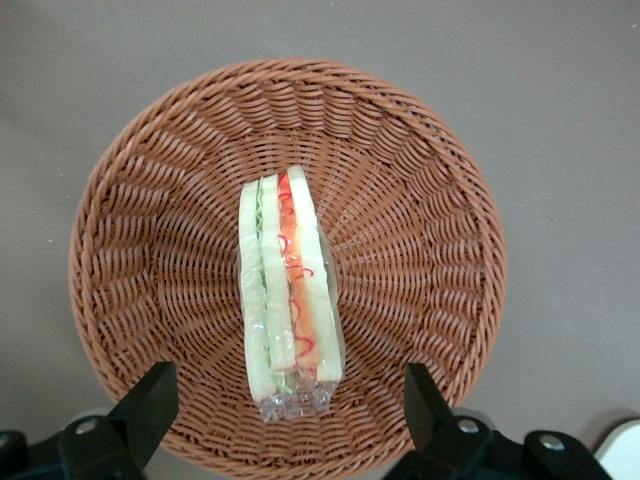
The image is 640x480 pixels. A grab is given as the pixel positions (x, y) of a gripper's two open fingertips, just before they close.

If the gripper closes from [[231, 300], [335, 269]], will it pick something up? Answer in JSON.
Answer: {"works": true}

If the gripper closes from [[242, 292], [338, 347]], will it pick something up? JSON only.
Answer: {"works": false, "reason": "finger_hits_object"}

